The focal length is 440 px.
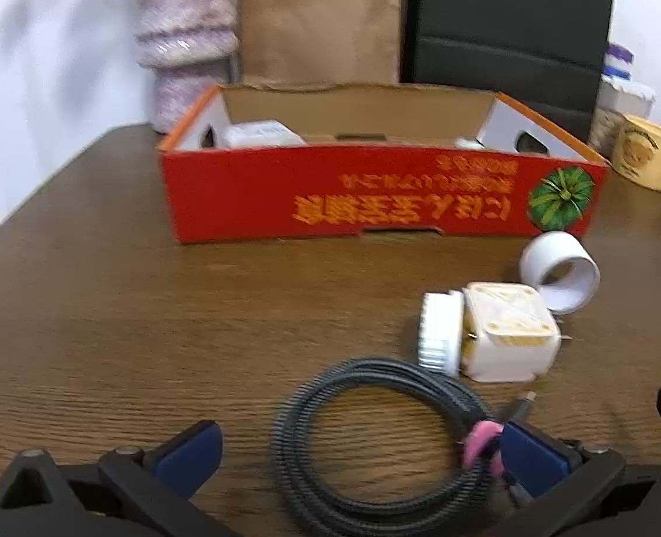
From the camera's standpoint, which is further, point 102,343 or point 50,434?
point 102,343

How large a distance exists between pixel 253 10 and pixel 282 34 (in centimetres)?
5.5

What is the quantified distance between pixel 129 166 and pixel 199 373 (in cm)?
33.3

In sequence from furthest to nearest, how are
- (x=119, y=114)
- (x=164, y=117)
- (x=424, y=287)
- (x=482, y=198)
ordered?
(x=119, y=114) > (x=164, y=117) > (x=482, y=198) > (x=424, y=287)

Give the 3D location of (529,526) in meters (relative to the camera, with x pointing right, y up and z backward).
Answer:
(0.033, -0.043, -0.059)

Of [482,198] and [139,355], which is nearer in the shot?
[139,355]

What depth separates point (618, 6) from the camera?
1.614 ft

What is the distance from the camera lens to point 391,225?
308 mm

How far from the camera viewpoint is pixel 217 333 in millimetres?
230

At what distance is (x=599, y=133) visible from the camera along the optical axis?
20.42 inches

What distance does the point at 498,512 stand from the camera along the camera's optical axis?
140 mm

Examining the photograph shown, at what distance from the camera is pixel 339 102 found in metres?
0.471

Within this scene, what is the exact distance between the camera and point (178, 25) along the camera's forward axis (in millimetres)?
436

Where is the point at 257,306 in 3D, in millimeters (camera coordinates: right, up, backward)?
(-42, -21, -249)

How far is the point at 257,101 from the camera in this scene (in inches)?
18.17

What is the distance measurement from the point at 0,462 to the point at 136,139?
475mm

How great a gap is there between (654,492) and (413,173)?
247 mm

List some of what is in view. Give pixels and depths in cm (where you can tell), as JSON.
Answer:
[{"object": "red box", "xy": [383, 200], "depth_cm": 29.4}, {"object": "tape roll", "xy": [560, 273]}, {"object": "coiled cable", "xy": [383, 445]}, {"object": "white plug adapter", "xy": [506, 339], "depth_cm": 18.4}, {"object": "white cap", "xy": [439, 331], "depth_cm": 18.4}, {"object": "wooden table", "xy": [72, 333], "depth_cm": 22.8}]
